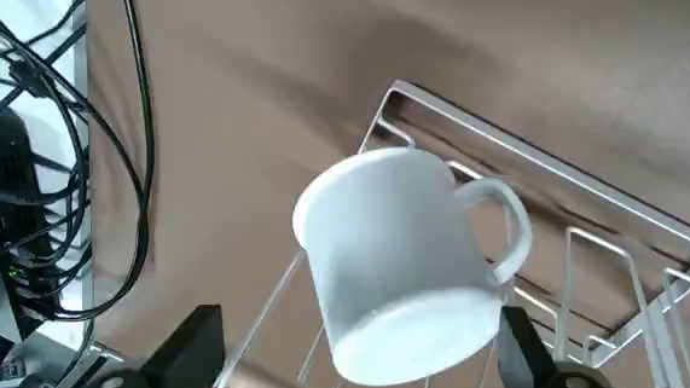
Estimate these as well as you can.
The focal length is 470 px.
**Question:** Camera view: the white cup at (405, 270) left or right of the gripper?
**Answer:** right

